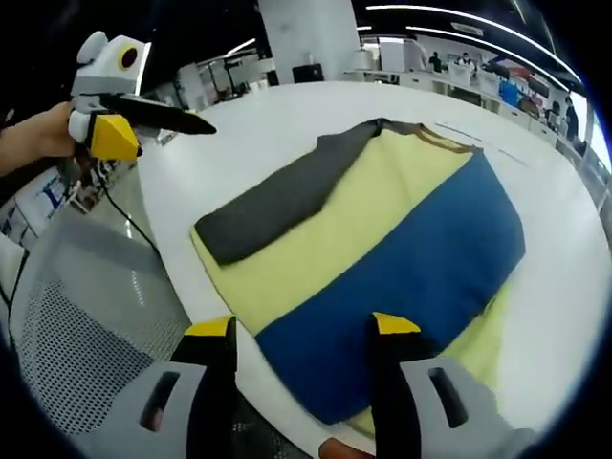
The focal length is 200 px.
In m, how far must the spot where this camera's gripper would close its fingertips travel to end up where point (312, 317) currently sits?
0.011

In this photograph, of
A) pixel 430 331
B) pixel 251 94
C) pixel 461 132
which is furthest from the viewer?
pixel 251 94

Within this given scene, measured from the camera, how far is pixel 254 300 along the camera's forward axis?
15.2cm

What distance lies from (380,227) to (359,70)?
2.655m

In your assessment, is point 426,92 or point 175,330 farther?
point 426,92

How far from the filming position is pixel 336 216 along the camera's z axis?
0.200 m

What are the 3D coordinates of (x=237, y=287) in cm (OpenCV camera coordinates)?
(-5.5, 4.9, 16.3)

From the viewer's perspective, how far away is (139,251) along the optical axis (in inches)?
8.82

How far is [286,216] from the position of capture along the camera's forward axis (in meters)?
0.208

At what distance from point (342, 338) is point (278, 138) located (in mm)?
388

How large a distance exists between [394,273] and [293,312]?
3.28 inches

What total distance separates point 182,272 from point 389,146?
32.5 centimetres

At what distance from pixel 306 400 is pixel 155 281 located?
0.202 m

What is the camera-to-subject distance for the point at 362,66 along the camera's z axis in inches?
70.97

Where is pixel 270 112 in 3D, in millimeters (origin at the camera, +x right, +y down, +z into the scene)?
(-108, -399, 599)

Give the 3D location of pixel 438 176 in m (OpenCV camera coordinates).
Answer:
(0.175, -0.069, 0.211)

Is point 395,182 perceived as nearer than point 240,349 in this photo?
No

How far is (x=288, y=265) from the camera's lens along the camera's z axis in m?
0.171

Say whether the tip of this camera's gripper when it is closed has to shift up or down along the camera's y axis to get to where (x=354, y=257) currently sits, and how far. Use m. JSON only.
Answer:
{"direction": "up", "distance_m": 0.032}

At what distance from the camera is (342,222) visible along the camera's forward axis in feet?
0.634

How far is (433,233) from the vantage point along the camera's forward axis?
155mm

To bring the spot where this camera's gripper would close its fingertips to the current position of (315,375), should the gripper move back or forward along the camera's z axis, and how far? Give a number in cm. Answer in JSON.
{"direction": "back", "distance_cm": 2.2}

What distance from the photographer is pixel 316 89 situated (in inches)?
32.34

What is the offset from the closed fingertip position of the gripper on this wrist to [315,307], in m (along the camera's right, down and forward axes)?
(-0.002, 0.001, 0.013)

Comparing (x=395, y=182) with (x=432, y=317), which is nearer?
(x=432, y=317)

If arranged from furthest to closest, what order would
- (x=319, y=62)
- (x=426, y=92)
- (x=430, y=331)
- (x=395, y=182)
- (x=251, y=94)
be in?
(x=319, y=62) > (x=251, y=94) > (x=426, y=92) > (x=395, y=182) > (x=430, y=331)

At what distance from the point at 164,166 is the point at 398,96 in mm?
830
